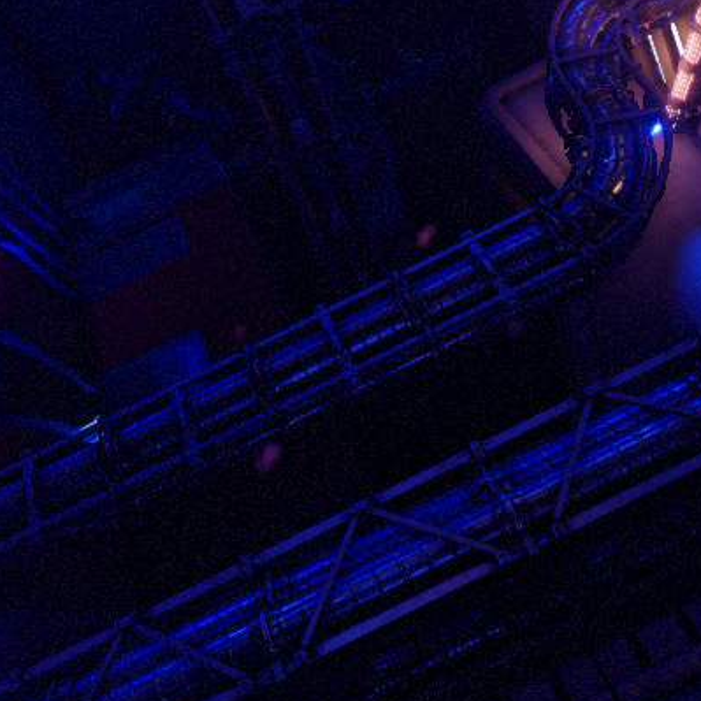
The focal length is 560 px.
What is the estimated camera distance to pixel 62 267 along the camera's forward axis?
3350 cm

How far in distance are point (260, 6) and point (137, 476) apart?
1372cm

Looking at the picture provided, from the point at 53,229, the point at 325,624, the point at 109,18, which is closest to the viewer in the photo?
the point at 325,624

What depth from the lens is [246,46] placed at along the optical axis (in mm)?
16656

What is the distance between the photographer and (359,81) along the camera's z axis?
55.3m

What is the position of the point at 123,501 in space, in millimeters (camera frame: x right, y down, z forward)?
(-6802, 4519, 17188)

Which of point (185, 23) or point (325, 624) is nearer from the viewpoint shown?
point (325, 624)

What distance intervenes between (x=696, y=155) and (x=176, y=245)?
27.5 m

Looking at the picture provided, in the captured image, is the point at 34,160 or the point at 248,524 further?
the point at 34,160

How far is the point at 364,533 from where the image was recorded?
484 inches

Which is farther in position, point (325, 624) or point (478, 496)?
point (478, 496)

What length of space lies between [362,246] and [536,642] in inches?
744

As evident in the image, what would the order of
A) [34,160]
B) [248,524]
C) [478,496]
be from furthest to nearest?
[34,160]
[248,524]
[478,496]

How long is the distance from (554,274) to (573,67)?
8646 millimetres

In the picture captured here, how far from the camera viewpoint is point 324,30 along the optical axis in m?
54.2

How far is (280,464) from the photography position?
26.0 meters

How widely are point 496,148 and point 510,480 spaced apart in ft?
70.9

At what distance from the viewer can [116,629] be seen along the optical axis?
35.8 feet

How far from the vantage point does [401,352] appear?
16117 mm

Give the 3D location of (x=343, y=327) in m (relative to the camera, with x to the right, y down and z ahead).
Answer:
(-0.20, -0.71, 17.01)

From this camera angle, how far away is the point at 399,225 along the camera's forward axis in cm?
4699

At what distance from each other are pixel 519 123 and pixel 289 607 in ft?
82.7

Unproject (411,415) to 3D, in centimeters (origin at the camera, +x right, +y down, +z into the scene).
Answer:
(391, 407, 3568)
